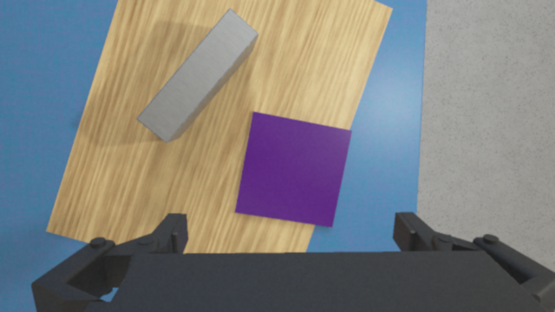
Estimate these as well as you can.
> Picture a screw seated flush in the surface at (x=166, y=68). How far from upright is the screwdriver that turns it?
0°
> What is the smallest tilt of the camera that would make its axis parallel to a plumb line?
10°
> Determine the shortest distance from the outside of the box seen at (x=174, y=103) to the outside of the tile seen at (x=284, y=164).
3.4 centimeters
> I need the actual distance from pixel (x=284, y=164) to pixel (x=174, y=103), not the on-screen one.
12.0 centimeters
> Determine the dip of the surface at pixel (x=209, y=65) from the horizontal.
0°
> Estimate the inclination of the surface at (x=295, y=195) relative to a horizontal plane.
0°
